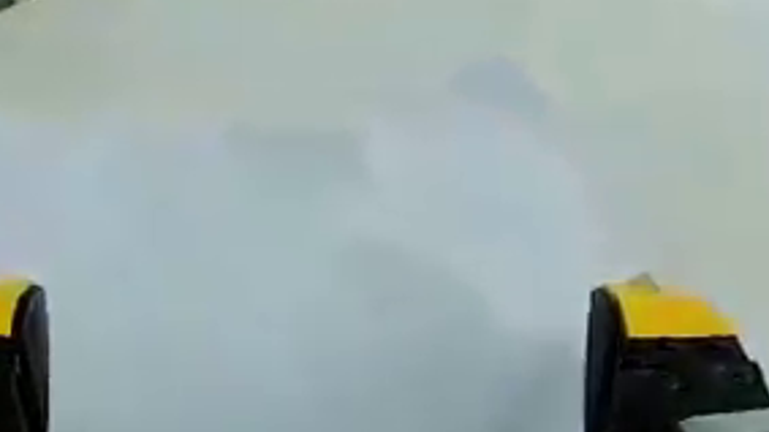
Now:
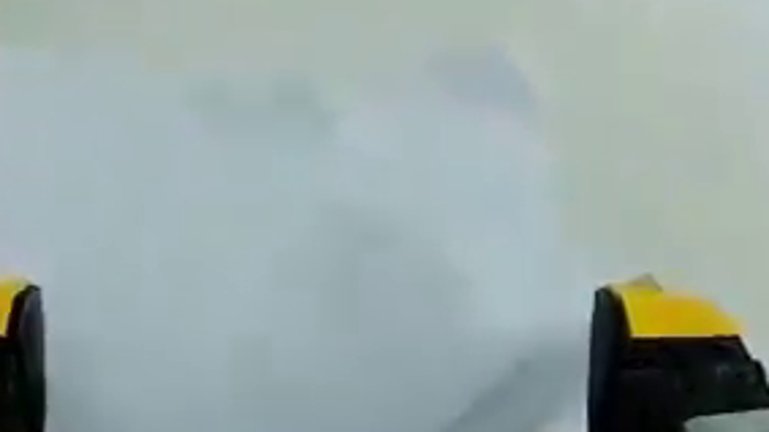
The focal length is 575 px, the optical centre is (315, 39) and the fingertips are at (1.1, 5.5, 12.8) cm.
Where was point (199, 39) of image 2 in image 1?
[224, 86]
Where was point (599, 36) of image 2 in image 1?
[621, 28]
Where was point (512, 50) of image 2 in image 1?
[528, 53]
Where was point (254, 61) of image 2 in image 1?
[278, 102]
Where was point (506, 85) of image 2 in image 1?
[529, 93]
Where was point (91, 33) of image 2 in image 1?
[119, 92]
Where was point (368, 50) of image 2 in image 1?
[390, 76]
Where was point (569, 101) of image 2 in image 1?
[592, 102]
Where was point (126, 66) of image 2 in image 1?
[155, 122]
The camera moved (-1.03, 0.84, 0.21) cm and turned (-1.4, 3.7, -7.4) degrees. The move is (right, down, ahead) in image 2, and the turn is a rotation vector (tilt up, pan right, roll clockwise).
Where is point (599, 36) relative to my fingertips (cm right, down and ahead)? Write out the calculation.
Match in image 1: (621, 28)
Lens distortion: too large to triangulate
Depth by eye ≈ 29.4 cm
Right of the camera ≈ 15.9 cm
Down from the camera ≈ -0.1 cm
From the fingertips = (right, down, depth) − fingertips = (15.9, -0.1, 29.4) − (1.1, 5.5, 12.8) = (14.8, -5.6, 16.6) cm
Is that point where the fingertips would close? no
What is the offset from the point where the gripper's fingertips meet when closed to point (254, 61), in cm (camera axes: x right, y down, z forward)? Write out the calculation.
Match in image 1: (278, 102)
Lens distortion: small
Corrected for the turn = (278, 102) rotated by (1.4, -3.7, 7.4) degrees = (234, 81)
Parallax in x = 234 − 254 = -20 px
Pixels from centre = 234 − 315 = -81 px
Depth = (focal length × move right − pixels from centre × move ahead) / parallax = (575 × (-1.03) − (-81) × 0.21) / (-20) = (-592.25 − (-17.01)) / (-20) = -575.24 / (-20) = 28.8 cm
Right of the camera = (x − centre x) × depth / focal length = (254 − 315) × 28.8 / 575 = -3.1 cm
Down from the camera = (y − centre y) × depth / focal length = (61 − 39) × 28.8 / 575 = 1.1 cm
From the fingertips = (right, down, depth) − fingertips = (-3.1, 1.1, 28.8) − (1.1, 5.5, 12.8) = (-4.2, -4.4, 16.0) cm
Is that point where the fingertips would close? no
